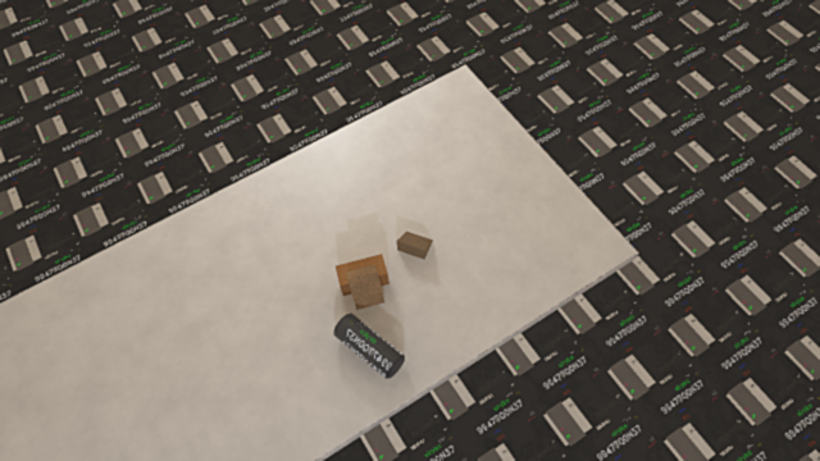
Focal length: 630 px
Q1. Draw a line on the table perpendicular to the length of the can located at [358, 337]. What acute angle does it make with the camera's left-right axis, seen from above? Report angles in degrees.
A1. About 46°

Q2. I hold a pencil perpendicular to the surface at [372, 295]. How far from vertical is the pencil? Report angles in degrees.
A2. About 68°

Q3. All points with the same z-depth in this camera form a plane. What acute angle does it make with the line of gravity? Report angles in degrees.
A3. About 61°

